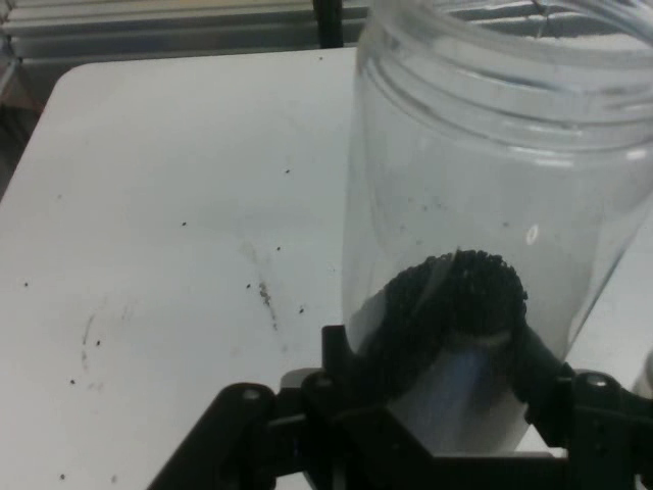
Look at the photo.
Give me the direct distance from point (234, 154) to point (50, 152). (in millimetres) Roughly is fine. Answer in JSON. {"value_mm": 156}
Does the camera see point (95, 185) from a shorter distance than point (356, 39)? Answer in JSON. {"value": true}
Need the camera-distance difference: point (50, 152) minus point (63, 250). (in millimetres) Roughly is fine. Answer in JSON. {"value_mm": 71}
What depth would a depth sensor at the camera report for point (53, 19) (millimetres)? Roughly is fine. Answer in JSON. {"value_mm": 732}
